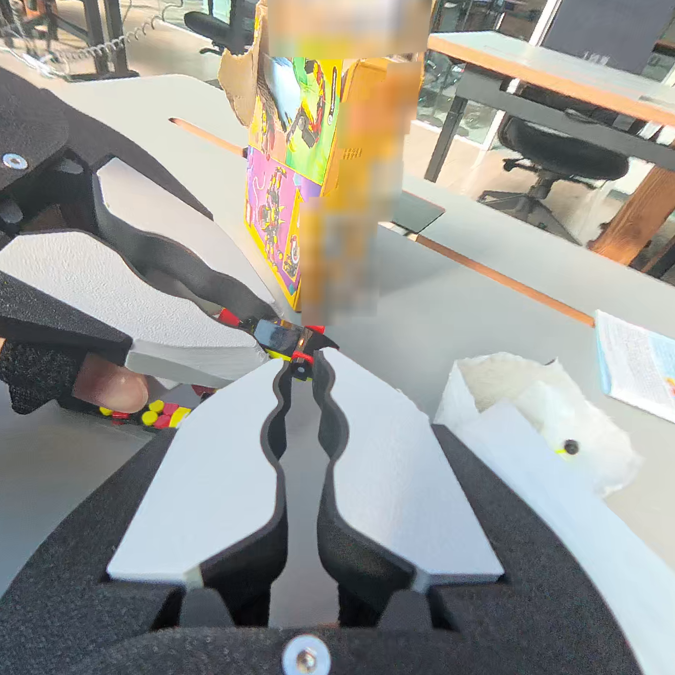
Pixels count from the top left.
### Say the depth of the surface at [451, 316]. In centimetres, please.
~35.8 cm.

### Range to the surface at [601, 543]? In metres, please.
~0.070 m.

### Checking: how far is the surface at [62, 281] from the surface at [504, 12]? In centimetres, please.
~405.4 cm.

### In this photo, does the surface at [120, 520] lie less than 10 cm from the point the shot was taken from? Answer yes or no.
Yes.

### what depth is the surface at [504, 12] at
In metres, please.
~3.253 m.

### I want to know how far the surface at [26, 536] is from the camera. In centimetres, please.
~15.4 cm.

